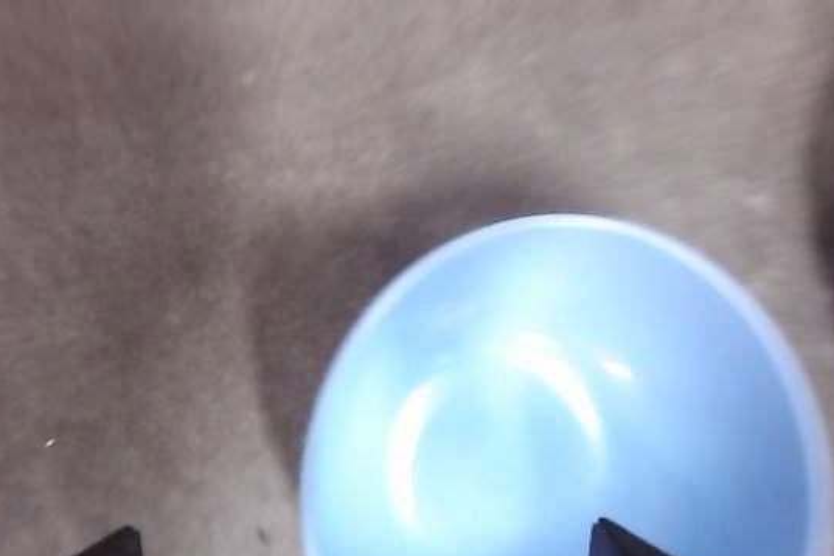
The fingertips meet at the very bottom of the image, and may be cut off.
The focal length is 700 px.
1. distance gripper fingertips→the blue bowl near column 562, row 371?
approx. 11.3 centimetres
